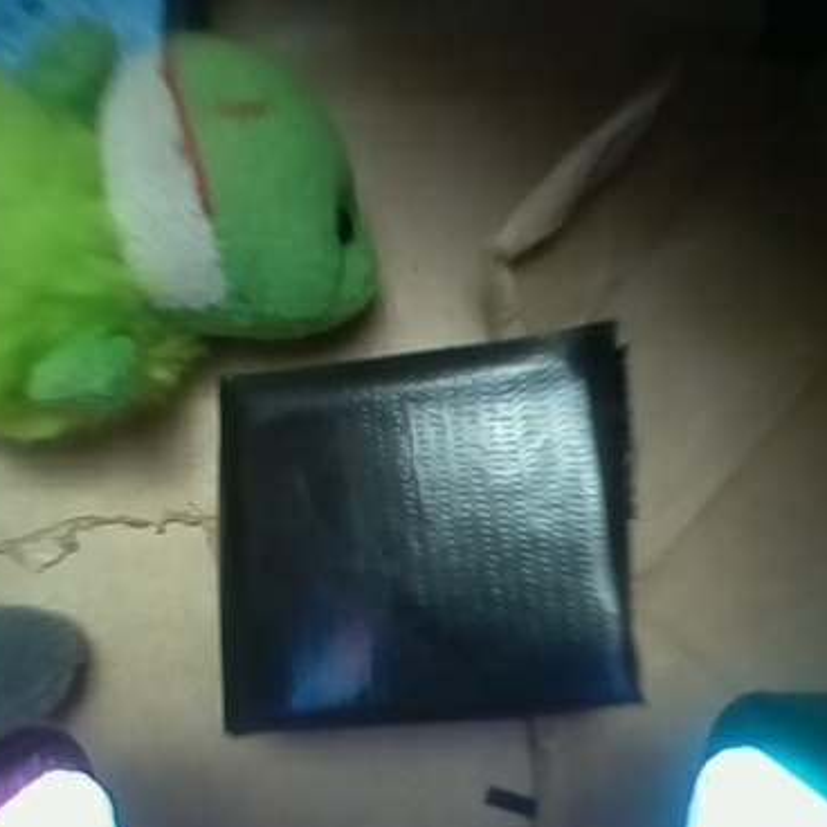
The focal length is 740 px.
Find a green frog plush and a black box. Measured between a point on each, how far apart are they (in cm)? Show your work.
Green frog plush: pixel (64, 230), depth ~ 8.1 cm
Black box: pixel (423, 524), depth ~ 8.0 cm
Difference in the image plane ~ 5.2 cm
Depth difference = 8.1 - 8.0 = 0.1 cm
Straight-line distance = sqrt(difference in the image plane**2 + depth difference**2) = sqrt(5.2**2 + 0.1**2) = 5.2 cm
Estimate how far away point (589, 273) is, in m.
0.10
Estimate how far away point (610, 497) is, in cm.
7.9
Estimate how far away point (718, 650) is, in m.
0.10
